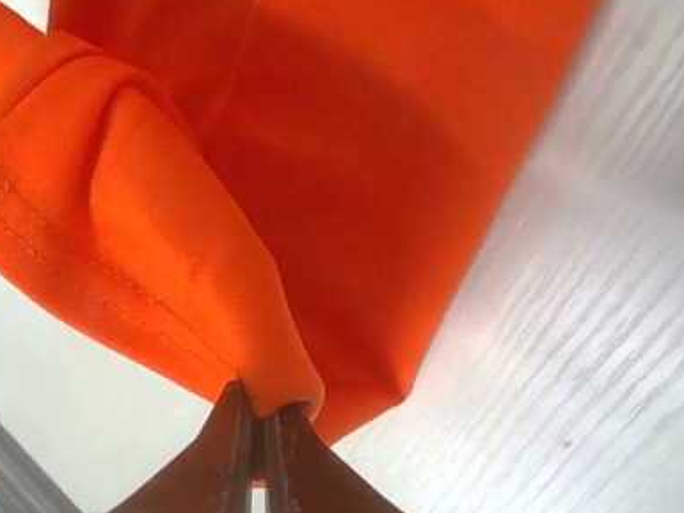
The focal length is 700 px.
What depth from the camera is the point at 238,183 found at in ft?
0.813

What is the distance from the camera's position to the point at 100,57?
6.41 inches

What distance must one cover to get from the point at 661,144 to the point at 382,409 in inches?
4.65

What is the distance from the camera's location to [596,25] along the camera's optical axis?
0.188 m

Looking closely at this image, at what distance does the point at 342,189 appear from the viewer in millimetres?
229

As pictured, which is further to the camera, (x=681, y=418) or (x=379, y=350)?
(x=379, y=350)

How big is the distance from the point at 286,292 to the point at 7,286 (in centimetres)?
21.8

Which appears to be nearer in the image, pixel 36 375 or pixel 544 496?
pixel 544 496

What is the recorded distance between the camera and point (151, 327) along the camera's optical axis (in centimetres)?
15.2

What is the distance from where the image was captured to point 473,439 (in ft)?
0.773

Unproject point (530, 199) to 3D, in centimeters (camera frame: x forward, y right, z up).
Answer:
(20.7, 5.3, 1.6)

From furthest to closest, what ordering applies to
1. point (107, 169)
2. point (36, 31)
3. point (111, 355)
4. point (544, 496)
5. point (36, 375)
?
point (36, 375) → point (111, 355) → point (544, 496) → point (36, 31) → point (107, 169)

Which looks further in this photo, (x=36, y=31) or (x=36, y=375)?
(x=36, y=375)

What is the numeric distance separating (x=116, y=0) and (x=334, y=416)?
0.176m

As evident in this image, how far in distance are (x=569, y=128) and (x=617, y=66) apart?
0.060 feet

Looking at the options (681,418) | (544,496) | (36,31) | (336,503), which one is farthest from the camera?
(544,496)

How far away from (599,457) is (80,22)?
243 mm

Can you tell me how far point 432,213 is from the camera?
0.712ft

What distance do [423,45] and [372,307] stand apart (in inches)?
3.26

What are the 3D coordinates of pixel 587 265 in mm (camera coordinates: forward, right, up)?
(202, 68, -3)

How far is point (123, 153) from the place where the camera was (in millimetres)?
149

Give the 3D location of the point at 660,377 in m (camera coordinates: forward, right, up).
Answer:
(0.198, 0.087, -0.034)

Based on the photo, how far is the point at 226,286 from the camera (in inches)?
5.35
